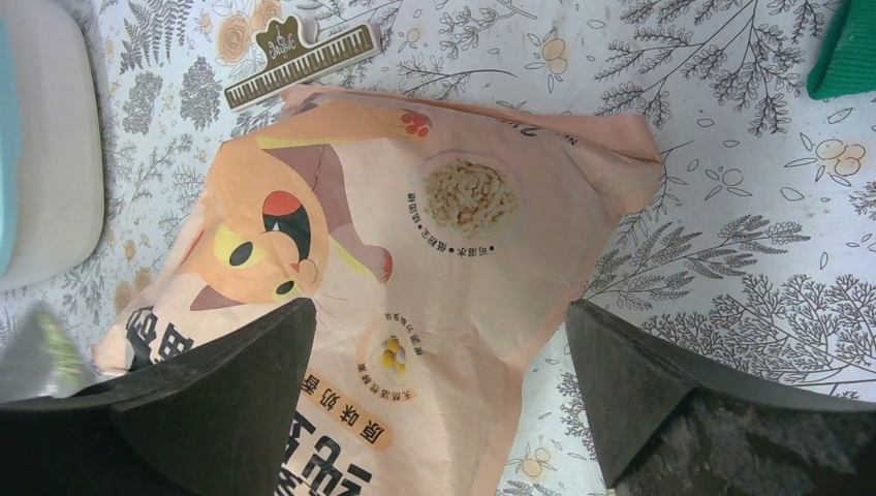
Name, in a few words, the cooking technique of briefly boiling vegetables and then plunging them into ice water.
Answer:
Blanching
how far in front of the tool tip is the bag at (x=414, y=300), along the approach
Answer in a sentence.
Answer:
In the pointing direction, the distance still to close between the jaws and the bag at (x=414, y=300) is 2.0 centimeters.
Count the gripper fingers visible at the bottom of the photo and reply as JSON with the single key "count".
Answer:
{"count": 2}
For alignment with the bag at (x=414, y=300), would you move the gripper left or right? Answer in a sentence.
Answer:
To bring the tool in line with the bag at (x=414, y=300), nudge it left.
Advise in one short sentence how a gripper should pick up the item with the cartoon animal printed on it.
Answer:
Pinch a raised fold or edge of the thin, flexible bag and lift it slowly.
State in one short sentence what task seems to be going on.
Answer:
The gripper seems to be reaching over a patterned surface to handle a crumpled printed bag.
